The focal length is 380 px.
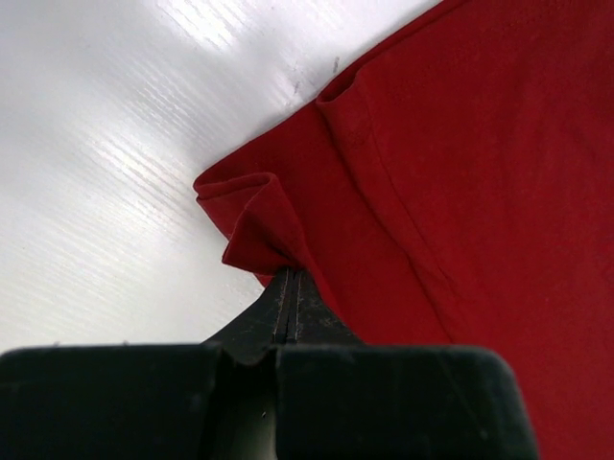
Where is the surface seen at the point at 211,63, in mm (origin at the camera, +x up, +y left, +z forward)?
(81, 46, 176)

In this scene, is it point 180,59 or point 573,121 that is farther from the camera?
point 573,121

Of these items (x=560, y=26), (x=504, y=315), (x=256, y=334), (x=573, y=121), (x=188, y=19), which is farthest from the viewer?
(x=504, y=315)

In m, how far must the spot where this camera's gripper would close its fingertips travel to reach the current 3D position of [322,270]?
0.074

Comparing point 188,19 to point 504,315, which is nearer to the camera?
point 188,19

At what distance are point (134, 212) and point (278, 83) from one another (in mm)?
100

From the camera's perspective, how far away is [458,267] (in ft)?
0.795

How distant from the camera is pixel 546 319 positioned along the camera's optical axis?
0.902 feet

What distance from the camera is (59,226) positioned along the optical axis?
0.194m

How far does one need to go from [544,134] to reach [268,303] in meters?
0.201

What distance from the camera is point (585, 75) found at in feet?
0.666

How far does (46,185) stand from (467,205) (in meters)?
0.230

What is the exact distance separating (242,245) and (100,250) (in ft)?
0.347

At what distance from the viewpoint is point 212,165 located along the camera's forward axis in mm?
192

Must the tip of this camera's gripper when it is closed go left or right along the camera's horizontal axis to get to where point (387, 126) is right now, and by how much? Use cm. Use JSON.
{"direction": "right", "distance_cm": 4.6}

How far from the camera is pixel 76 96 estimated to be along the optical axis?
0.172 m

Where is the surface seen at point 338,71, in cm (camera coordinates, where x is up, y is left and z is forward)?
(8.2, -1.4, 18.6)

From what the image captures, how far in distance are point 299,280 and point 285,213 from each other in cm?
3.4

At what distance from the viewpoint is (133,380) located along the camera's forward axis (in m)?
0.032

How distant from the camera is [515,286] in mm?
258

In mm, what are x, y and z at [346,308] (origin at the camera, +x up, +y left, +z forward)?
(-46, -23, 237)

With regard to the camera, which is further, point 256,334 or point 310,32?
point 310,32

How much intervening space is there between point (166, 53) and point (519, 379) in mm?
328

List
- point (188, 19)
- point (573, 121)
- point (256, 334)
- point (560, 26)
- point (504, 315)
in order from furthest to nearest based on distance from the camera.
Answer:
point (504, 315) > point (573, 121) > point (560, 26) > point (188, 19) > point (256, 334)

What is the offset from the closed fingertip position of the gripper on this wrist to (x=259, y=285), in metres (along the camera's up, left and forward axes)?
(-0.014, 0.024, 0.078)

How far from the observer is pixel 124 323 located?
0.223 m

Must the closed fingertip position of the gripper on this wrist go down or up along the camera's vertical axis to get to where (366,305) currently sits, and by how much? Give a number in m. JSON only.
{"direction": "down", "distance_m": 0.028}
